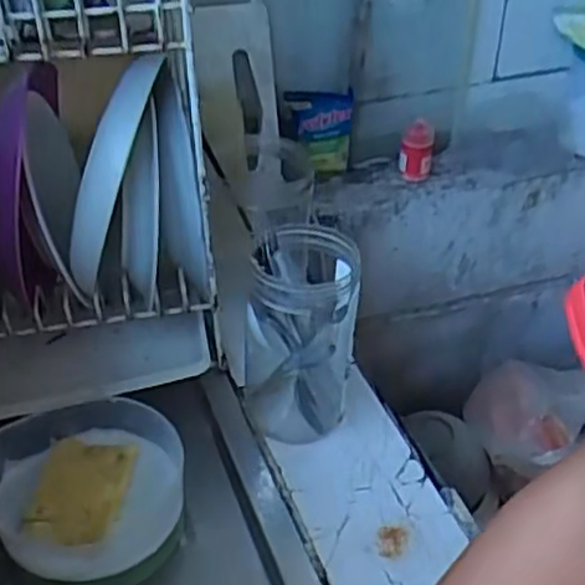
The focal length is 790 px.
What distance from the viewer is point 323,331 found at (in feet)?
2.027

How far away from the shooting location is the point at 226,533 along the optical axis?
613 millimetres

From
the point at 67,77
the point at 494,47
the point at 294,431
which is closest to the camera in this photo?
the point at 294,431

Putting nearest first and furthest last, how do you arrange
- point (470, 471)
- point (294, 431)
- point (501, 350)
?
point (294, 431) < point (470, 471) < point (501, 350)

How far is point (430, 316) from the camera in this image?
123.0 centimetres

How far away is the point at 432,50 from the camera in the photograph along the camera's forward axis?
108.1 cm

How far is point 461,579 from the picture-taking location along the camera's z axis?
16.01 inches

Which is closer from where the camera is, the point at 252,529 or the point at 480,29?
the point at 252,529

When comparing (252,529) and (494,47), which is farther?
(494,47)

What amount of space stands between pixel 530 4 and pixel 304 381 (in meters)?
0.721

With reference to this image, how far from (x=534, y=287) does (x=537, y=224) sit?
0.413 feet

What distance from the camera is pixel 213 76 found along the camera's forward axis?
95.6 cm

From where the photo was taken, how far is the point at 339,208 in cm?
104.3

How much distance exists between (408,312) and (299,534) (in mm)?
648

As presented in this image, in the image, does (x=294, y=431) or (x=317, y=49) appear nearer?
(x=294, y=431)

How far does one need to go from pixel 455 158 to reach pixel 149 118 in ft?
1.980

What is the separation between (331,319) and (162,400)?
0.169m

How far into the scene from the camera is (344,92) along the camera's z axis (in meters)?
1.060

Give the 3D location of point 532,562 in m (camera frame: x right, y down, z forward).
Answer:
(0.123, 0.139, 0.397)

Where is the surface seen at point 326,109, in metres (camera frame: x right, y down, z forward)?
(0.044, -0.238, 1.045)

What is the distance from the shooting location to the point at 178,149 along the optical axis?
699 mm

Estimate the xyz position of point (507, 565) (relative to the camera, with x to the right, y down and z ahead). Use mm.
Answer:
(111, 141, 400)

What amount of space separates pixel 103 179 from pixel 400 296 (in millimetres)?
583
